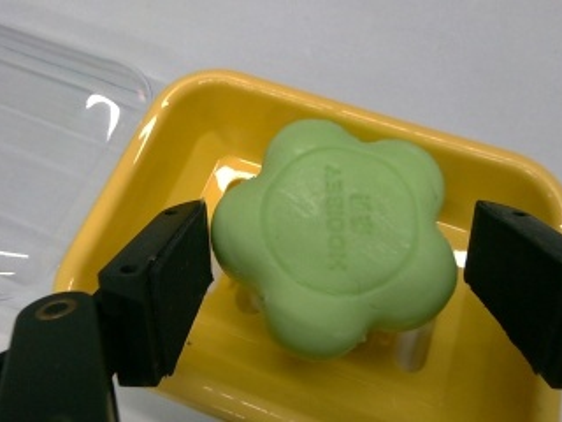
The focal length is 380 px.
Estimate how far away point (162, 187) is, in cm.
12.3
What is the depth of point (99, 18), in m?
0.175
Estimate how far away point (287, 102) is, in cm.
11.8
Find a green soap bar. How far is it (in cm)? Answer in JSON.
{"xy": [329, 241], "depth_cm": 9.1}
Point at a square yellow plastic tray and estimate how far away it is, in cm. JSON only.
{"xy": [213, 120], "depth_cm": 13.0}
